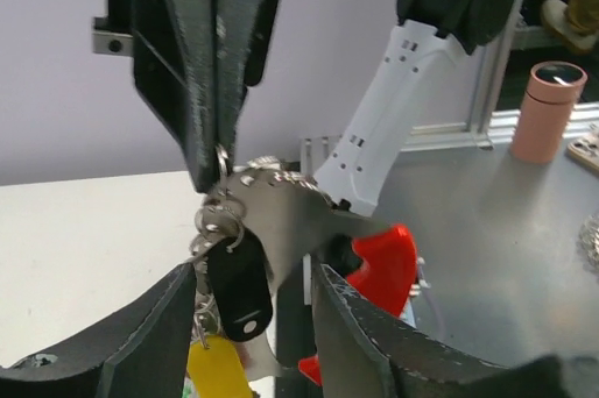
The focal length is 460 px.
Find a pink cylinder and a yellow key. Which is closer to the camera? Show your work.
Pink cylinder: at (555, 80), depth ≈ 60.1 cm
Yellow key: at (213, 365), depth ≈ 17.7 cm
Depths: 17.7 < 60.1
Closer to the camera: yellow key
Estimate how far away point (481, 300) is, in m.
0.537
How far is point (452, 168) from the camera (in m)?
0.701
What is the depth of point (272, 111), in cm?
77.0
